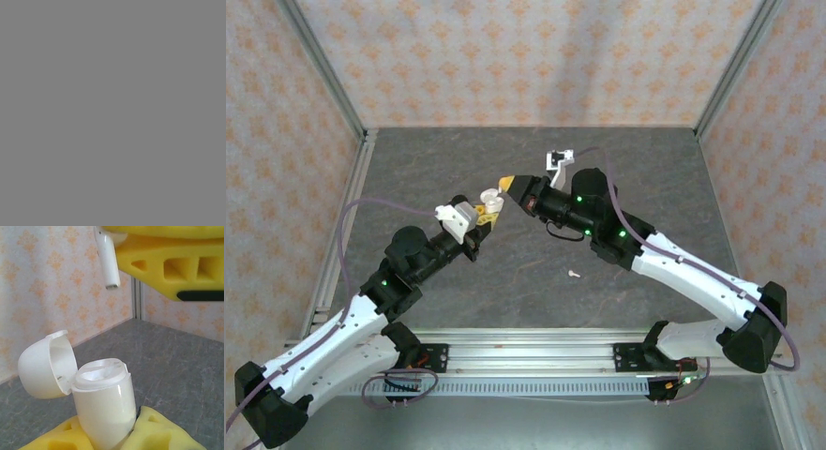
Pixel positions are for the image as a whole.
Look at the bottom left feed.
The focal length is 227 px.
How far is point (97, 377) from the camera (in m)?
0.077
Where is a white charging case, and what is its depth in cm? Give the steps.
Position in the image: (104, 406)
Edges: (36, 341), (131, 428)
Size in the image = sqrt((131 - 36)^2 + (428 - 341)^2) = 129 px
Physical size ≈ 4.2 cm
Distance from the camera = focal length * physical size / size in the image = 227 * 4.2 / 129 = 7.4 cm
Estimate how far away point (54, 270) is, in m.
0.666
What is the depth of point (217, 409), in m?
0.477
